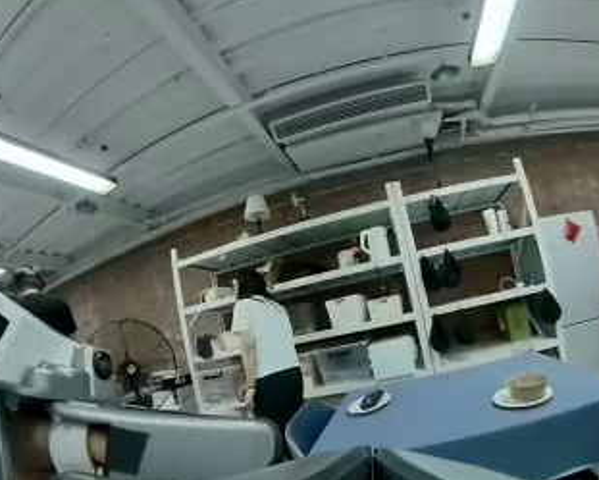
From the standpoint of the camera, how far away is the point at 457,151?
2601mm

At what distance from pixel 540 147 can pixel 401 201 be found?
179.4 centimetres

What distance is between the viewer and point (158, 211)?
376.1cm

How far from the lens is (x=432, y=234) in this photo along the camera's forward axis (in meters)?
2.48

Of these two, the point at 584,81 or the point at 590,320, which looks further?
the point at 584,81

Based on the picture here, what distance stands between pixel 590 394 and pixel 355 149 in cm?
253.0

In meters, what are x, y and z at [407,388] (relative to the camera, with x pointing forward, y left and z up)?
(0.889, -0.369, -0.519)

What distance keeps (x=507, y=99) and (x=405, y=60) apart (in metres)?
1.37

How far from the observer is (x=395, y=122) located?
2268 millimetres

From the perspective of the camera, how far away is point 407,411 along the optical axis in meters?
0.68

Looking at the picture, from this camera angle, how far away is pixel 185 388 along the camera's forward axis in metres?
2.59

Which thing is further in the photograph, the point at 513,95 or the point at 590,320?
the point at 513,95

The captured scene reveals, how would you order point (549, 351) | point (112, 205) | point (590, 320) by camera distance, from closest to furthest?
point (590, 320), point (549, 351), point (112, 205)

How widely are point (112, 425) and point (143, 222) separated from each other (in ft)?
12.87

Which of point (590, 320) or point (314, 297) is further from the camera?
point (314, 297)

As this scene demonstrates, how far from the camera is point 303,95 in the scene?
7.707 feet

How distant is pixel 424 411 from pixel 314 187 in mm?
2545

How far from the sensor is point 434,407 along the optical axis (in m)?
0.65

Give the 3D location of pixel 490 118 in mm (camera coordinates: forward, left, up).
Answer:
(2138, -1533, 1115)

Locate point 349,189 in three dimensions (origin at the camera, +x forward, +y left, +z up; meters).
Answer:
(2.852, -0.471, 0.493)

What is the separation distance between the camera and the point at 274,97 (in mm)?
2030

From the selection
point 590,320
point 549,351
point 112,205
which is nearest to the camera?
point 590,320

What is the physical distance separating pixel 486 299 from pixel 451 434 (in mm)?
1578
